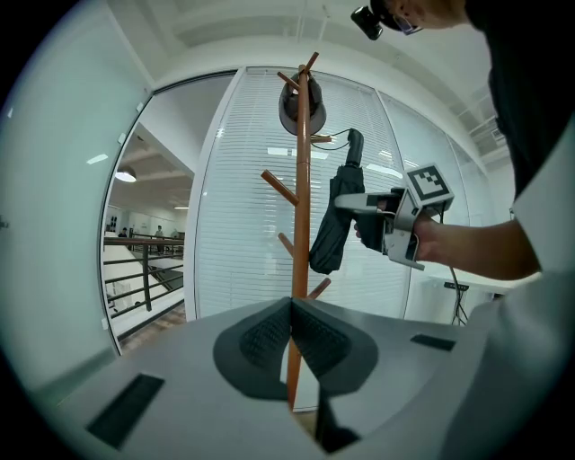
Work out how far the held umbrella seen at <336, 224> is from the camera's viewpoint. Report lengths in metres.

0.240

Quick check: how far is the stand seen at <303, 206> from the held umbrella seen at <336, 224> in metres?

0.071

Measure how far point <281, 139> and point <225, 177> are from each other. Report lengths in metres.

0.323

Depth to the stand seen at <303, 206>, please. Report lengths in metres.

0.257

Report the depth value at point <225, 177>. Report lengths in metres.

0.549

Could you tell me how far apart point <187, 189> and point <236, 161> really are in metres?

3.714

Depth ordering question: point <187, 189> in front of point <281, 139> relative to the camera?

No

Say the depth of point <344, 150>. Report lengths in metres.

0.599

